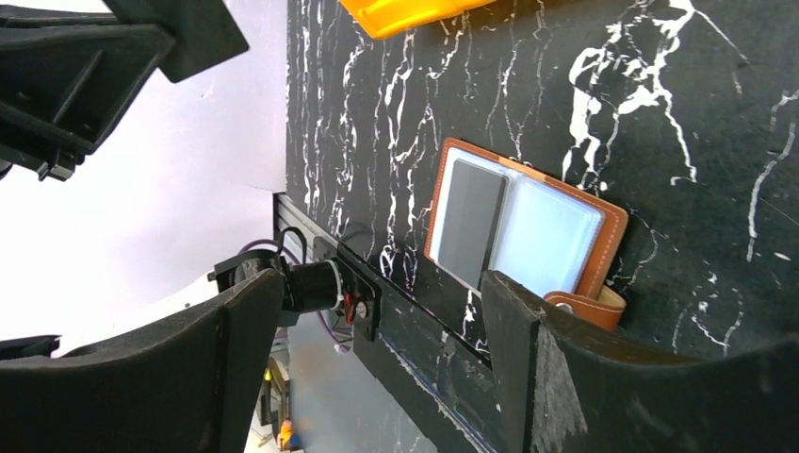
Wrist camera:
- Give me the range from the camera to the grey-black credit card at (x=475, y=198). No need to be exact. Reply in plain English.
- The camera sees the grey-black credit card at (x=475, y=198) at a depth of 29 centimeters.
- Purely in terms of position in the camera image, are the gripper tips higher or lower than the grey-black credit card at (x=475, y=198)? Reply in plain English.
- In the camera image, the gripper tips appear lower than the grey-black credit card at (x=475, y=198).
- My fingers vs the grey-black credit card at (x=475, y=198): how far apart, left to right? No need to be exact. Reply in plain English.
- The TCP must translate sideways to align with the grey-black credit card at (x=475, y=198), by 6 centimeters right.
